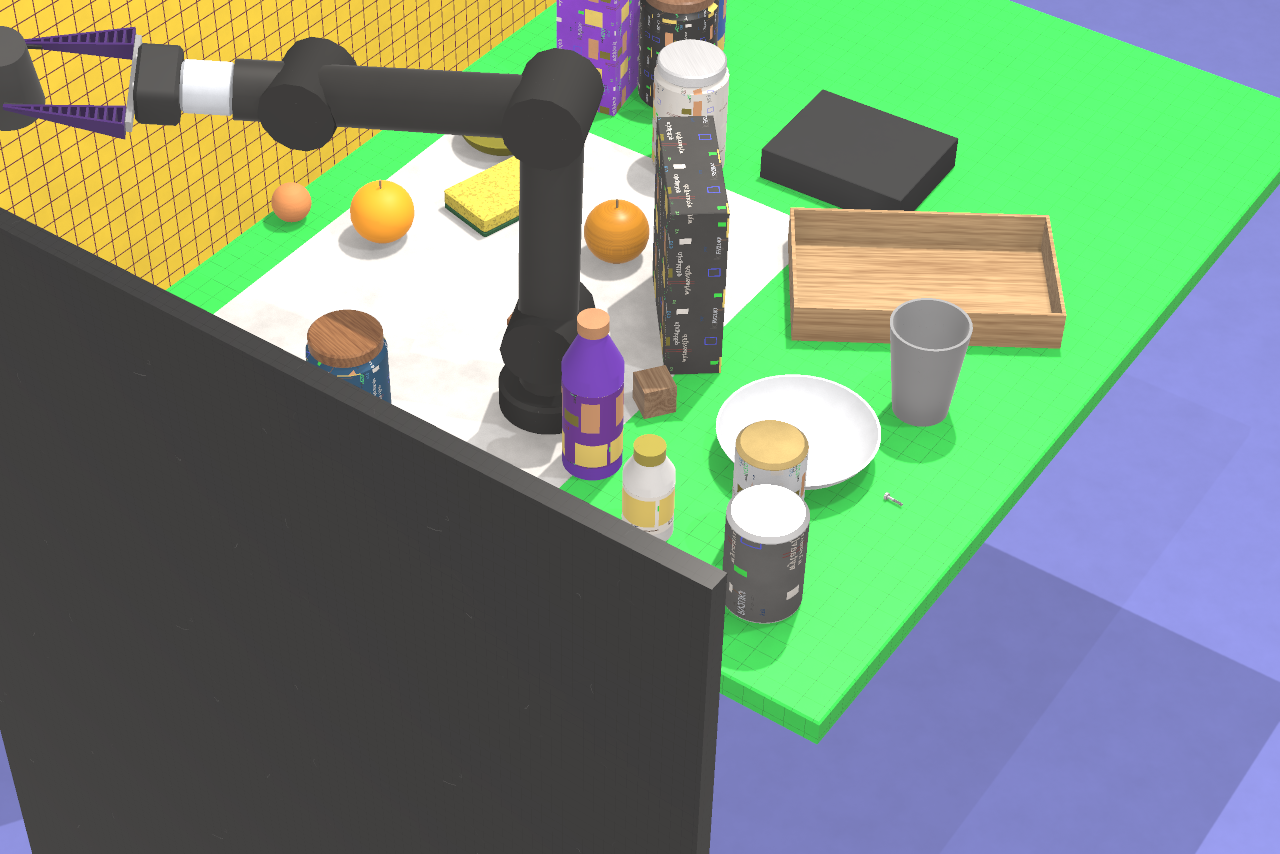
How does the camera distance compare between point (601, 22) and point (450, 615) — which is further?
point (601, 22)

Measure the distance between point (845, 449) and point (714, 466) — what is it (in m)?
0.13

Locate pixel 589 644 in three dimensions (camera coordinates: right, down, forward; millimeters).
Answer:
(-38, 165, 1758)

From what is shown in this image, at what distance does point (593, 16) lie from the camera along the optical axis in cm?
258.7

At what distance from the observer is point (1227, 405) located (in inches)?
145.13

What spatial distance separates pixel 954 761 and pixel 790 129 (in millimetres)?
996

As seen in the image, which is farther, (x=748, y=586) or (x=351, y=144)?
(x=351, y=144)

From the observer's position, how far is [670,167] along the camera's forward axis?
2.25m

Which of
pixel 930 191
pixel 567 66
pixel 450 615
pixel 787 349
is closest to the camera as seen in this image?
pixel 450 615

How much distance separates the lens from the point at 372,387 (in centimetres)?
217.7

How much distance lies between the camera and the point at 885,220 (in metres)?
2.48

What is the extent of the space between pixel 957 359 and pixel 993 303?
0.714ft

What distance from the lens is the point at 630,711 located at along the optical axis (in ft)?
5.83

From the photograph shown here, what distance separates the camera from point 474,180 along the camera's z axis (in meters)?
2.53

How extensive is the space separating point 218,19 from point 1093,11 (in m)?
2.33

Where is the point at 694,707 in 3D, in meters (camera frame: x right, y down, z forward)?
(0.040, 0.208, 1.724)

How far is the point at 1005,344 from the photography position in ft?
7.79
